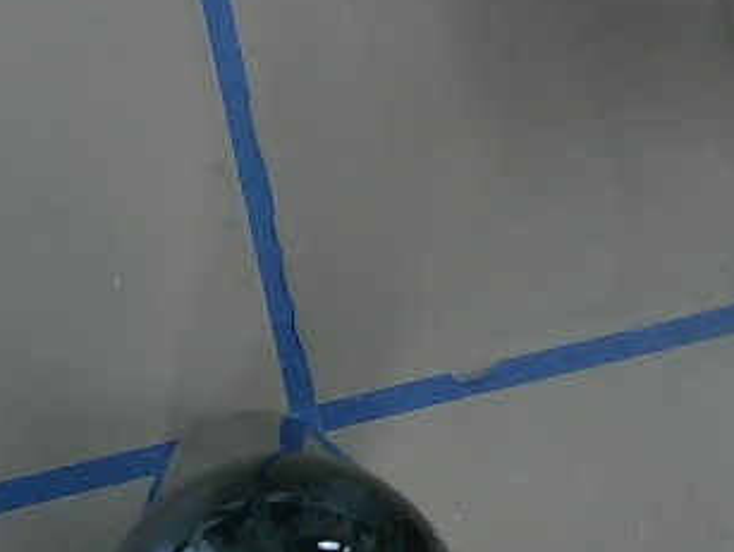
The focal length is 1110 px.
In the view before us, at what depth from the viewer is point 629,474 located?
40.9 centimetres

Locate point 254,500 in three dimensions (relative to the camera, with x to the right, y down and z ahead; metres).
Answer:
(-0.021, 0.043, 0.207)

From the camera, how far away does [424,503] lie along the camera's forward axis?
15.42 inches

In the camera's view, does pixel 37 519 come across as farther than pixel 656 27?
No

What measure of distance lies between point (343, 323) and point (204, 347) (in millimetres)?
49

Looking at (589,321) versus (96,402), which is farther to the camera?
(589,321)

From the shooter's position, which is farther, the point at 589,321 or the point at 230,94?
the point at 589,321

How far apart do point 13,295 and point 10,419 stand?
0.04 metres

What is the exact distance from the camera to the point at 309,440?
15.05 inches

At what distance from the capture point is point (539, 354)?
0.40m

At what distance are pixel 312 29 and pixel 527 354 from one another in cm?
13.7

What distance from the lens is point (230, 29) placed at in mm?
382

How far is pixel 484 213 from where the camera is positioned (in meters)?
0.40

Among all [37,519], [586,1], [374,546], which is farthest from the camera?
[586,1]

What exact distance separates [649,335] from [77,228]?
207 millimetres

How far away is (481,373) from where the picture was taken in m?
0.40

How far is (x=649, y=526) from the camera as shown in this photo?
1.346 feet

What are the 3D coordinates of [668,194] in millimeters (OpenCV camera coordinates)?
(108, -29, 416)

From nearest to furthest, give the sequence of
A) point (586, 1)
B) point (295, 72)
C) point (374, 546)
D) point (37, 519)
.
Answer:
point (374, 546)
point (37, 519)
point (295, 72)
point (586, 1)

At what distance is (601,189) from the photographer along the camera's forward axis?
1.347ft

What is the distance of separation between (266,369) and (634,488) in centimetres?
14.0

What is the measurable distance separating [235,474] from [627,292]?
0.23 m

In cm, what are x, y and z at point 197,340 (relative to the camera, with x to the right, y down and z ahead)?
(-5.8, 2.2, 37.5)
